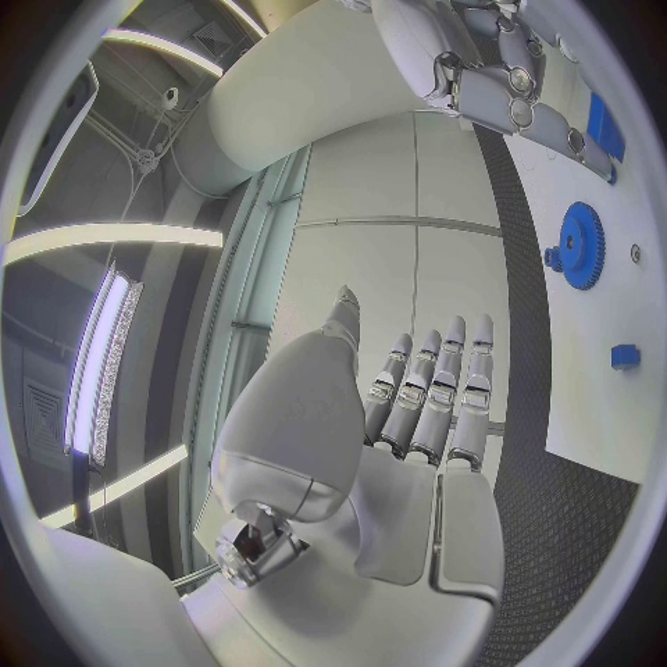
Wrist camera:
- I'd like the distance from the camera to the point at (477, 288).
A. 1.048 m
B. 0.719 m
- B.
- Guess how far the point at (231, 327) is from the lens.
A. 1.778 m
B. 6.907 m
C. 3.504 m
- A.
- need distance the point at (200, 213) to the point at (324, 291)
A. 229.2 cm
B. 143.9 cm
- B.
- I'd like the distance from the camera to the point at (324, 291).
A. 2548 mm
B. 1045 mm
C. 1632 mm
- B.
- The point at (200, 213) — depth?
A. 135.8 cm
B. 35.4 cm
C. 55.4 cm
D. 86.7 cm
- A.
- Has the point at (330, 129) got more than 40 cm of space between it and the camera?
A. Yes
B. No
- A.
